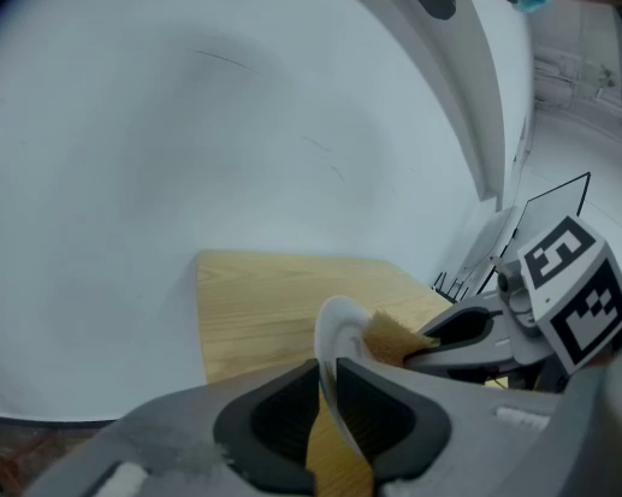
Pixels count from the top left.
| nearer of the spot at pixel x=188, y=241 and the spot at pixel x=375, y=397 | the spot at pixel x=375, y=397 |
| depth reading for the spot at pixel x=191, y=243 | 277 mm |
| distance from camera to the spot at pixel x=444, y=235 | 805 mm |
